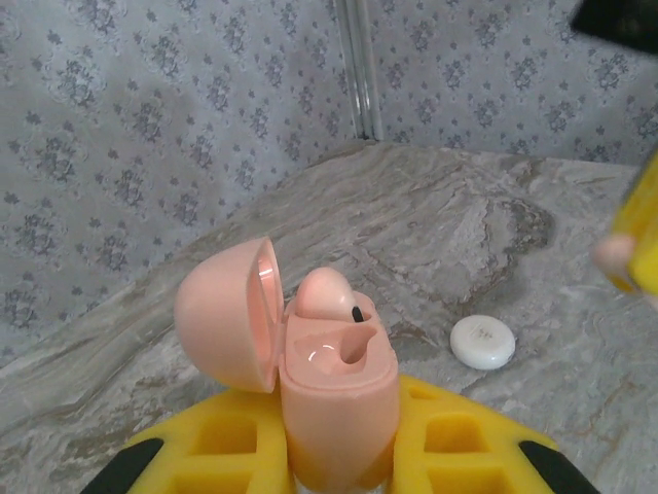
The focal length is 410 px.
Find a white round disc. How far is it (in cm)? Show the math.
Position in the image: (483, 344)
Edges: (450, 342), (514, 342)
Span in pixels = 514 - 450 = 64 px
Physical span ≈ 4.8 cm
Distance from the camera = focal length · physical span / span in pixels = 410 · 4.8 / 64 = 30.8 cm
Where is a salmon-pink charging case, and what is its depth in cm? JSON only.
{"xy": [334, 360], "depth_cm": 7.2}
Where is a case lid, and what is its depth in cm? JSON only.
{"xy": [229, 301], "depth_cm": 6.4}
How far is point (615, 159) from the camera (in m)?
0.606
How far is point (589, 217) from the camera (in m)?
0.453
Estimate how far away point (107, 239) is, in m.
0.507
